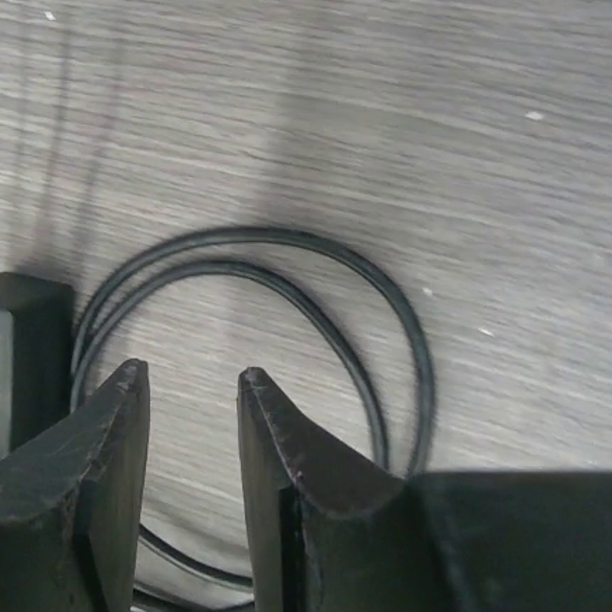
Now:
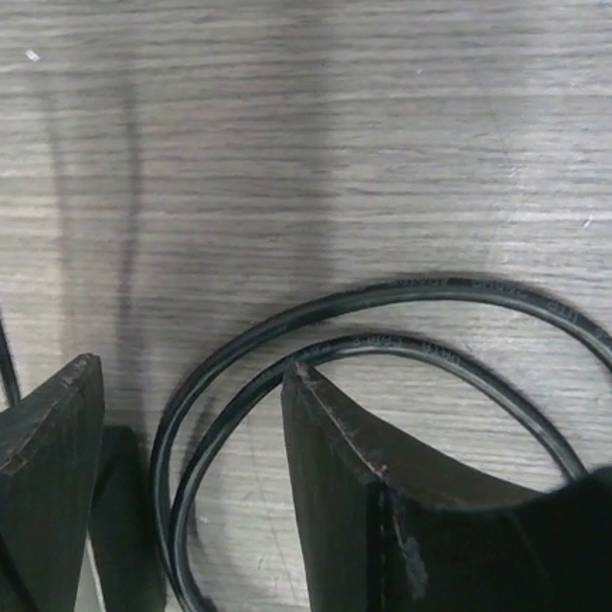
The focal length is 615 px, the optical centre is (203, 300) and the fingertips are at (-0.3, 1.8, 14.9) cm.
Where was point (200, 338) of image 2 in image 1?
[125, 243]
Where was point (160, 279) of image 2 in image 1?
[105, 193]
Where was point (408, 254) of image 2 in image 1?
[276, 207]
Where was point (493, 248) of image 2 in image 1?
[335, 215]
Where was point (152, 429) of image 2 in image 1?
[80, 308]
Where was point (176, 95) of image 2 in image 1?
[139, 62]
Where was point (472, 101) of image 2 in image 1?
[334, 104]
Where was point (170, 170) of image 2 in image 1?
[126, 115]
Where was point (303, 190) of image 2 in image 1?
[212, 147]
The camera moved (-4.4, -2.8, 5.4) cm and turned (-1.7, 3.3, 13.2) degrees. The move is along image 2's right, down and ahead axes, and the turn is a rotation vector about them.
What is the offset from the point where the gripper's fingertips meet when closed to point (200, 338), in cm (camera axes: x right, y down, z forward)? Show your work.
Same point in image 1: (125, 243)
Lens distortion: small
With the camera's turn undone = (125, 243) rotated by (1.7, -3.3, -13.2) degrees = (75, 248)
Disparity in x = 75 - 200 = -125 px
Pixels from centre = 75 - 203 = -128 px
Depth = (focal length · move right - pixels from centre · move ahead) / disparity = (615 · (-4.4) - (-128) · 5.4) / (-125) = (-2706 - (-691.2)) / (-125) = -2014.8 / (-125) = 16.1 cm
Right of the camera = (x - centre x) · depth / focal length = (200 - 203) · 16.1 / 615 = -0.1 cm
Down from the camera = (y - centre y) · depth / focal length = (338 - 300) · 16.1 / 615 = 1.0 cm
From the fingertips = (right, down, depth) - fingertips = (-0.1, 1.0, 16.1) - (-0.3, 1.8, 14.9) = (0.2, -0.8, 1.2) cm
Is that point where the fingertips would close? maybe
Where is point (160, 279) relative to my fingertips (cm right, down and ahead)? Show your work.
Same point in image 1: (105, 193)
Lens distortion: small
With the camera's turn undone = (105, 193) rotated by (1.7, -3.3, -13.2) degrees = (44, 203)
Disparity in x = 44 - 160 = -116 px
Pixels from centre = 44 - 203 = -159 px
Depth = (focal length · move right - pixels from centre · move ahead) / disparity = (615 · (-4.4) - (-159) · 5.4) / (-116) = (-2706 - (-858.6)) / (-116) = -1847.4 / (-116) = 15.9 cm
Right of the camera = (x - centre x) · depth / focal length = (160 - 203) · 15.9 / 615 = -1.1 cm
Down from the camera = (y - centre y) · depth / focal length = (279 - 300) · 15.9 / 615 = -0.5 cm
From the fingertips = (right, down, depth) - fingertips = (-1.1, -0.5, 15.9) - (-0.3, 1.8, 14.9) = (-0.8, -2.3, 1.0) cm
Is that point where the fingertips would close? no
